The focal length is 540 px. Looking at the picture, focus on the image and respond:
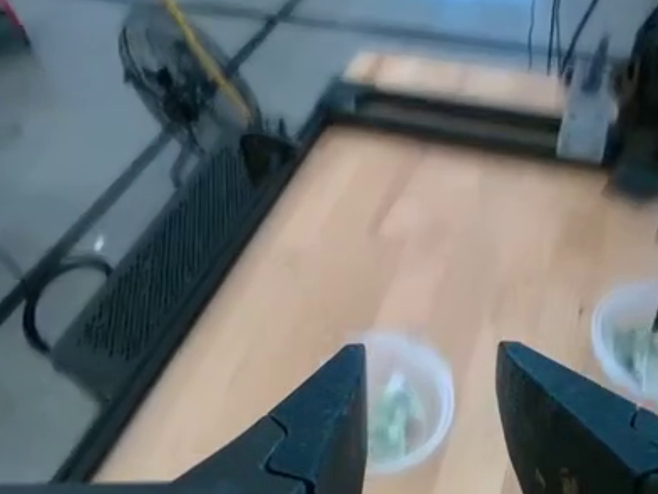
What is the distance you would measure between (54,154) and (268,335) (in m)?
2.056

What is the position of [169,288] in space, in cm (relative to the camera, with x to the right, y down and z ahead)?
(-25.6, 6.9, 90.6)

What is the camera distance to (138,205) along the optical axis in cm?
196.9

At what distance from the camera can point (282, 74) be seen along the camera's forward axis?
2.478 meters

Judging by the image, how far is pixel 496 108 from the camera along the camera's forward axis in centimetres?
66.3

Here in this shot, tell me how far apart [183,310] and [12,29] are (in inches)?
118.02

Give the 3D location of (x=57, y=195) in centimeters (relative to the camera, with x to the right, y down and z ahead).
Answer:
(-98.3, -18.8, 207.1)

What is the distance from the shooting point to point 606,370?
388 millimetres

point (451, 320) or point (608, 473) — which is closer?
point (608, 473)

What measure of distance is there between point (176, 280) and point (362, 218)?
44.0 centimetres

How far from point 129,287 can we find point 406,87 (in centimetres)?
54.9

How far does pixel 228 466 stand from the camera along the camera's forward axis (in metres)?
0.061

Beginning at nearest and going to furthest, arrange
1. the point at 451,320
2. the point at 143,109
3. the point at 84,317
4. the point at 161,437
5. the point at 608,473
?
the point at 608,473
the point at 161,437
the point at 451,320
the point at 84,317
the point at 143,109

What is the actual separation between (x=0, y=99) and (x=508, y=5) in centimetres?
240.5

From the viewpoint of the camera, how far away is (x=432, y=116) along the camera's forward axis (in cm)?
67.6

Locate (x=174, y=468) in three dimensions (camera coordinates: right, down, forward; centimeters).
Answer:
(-12.0, 17.4, 43.2)

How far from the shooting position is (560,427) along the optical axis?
0.240 ft

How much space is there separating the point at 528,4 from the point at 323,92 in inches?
92.66

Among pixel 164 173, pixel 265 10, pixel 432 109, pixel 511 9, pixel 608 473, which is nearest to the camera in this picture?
pixel 608 473

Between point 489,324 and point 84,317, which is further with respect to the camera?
point 84,317

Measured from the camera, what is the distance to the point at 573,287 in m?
0.496

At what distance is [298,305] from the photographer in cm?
52.4

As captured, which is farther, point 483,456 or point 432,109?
point 432,109
